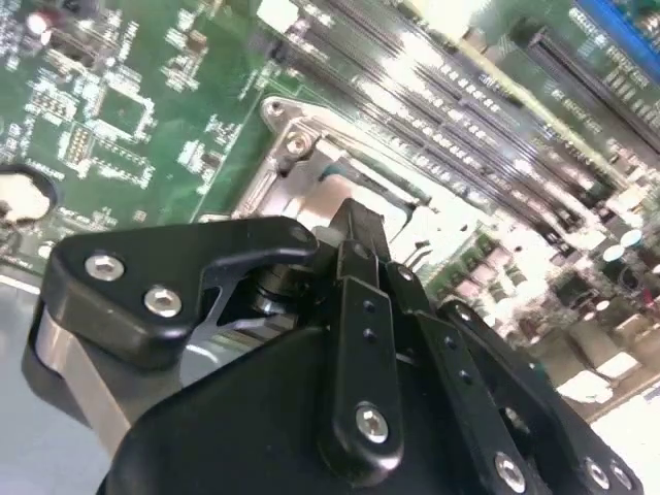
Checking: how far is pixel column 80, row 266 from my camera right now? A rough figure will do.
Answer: 0.07 m
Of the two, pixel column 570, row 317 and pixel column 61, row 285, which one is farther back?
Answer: pixel column 570, row 317
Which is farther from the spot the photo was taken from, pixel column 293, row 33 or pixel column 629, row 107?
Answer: pixel column 629, row 107
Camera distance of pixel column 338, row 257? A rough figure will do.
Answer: 0.12 m
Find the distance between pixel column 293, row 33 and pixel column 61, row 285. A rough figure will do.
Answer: 0.10 m
